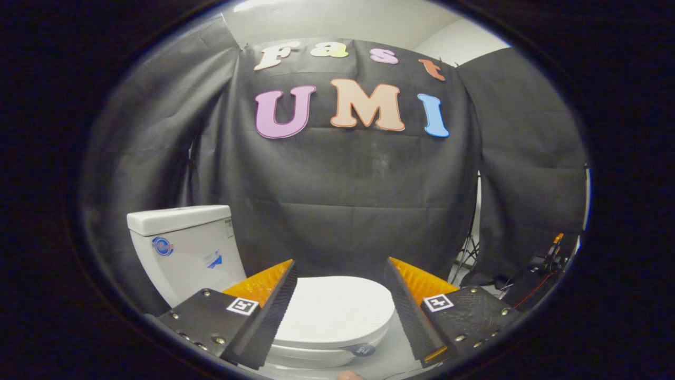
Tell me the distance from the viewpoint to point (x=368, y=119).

Close to 71 cm.

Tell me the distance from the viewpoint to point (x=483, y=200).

Close to 75 cm.

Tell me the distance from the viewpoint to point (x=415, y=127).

Close to 73 cm.

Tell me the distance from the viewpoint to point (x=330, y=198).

Close to 73 cm.

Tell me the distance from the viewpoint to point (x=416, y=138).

Close to 73 cm.

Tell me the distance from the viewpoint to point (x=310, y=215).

Close to 73 cm.

